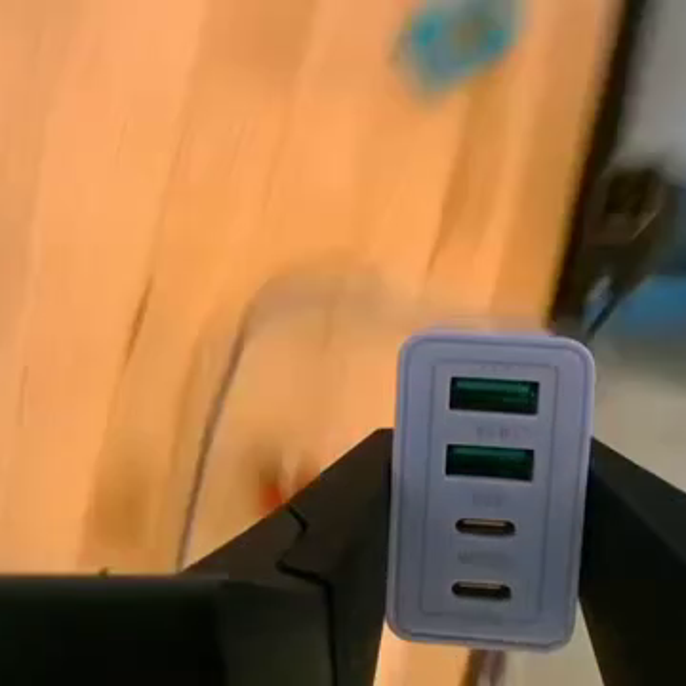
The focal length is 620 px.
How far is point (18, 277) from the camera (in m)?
0.25
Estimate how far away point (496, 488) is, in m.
0.09
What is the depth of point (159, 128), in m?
0.27
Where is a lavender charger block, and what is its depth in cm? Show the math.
Pixel: (488, 484)
Opposite edges: (480, 646), (498, 334)
Apparent size = √((498 - 480)² + (646 - 334)²) = 313 px
Actual size ≈ 4.6 cm
Depth = focal length · actual size / apparent size = 620 · 4.6 / 313 = 9.1 cm
